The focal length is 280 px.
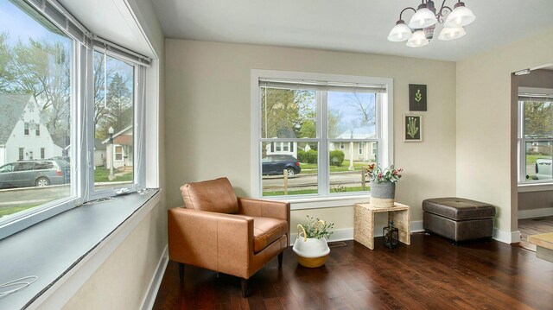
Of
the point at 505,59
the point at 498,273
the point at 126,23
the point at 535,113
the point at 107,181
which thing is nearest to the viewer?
the point at 126,23

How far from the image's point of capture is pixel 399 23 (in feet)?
7.07

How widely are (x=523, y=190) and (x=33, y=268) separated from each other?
229 inches

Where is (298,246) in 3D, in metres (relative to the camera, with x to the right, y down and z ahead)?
(0.22, 0.91, 2.76)

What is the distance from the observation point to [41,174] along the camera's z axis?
1.44m

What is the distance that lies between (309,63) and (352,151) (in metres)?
1.28

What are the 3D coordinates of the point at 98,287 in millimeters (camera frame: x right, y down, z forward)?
(-773, 576, 1214)

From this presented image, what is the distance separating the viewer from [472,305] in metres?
2.07

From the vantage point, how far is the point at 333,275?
257cm

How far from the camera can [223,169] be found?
3.25 m

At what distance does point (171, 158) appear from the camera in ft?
10.2

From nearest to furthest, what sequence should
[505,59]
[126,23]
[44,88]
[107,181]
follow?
[44,88], [126,23], [107,181], [505,59]

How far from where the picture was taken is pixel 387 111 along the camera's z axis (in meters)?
3.76

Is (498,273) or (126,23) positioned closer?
(126,23)

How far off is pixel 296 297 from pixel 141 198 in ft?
4.70

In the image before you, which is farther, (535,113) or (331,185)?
(535,113)

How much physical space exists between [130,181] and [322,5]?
2275mm

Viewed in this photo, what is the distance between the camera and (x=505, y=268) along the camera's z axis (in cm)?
267

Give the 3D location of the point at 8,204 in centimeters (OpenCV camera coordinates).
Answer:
(-114, 21, 119)

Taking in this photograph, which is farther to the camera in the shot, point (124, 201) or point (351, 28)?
point (351, 28)

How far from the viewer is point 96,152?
1961 mm

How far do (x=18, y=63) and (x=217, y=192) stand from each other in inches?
71.3

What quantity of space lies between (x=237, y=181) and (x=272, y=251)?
107cm
